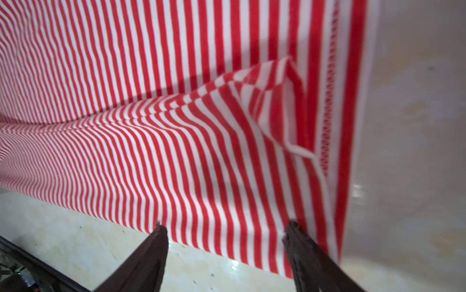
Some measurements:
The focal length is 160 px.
Q: I need to point straight at the fabric at (180, 113). How much left/right, how much up/down? In inches, please. Format: JSON Positive means right and up.
A: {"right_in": -1.2, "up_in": 2.2}
Q: How much further along its pointing direction must the tool tip go to reach the level of the fabric at (180, 113)? In inches, please. Format: JSON
A: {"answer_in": 1.4}
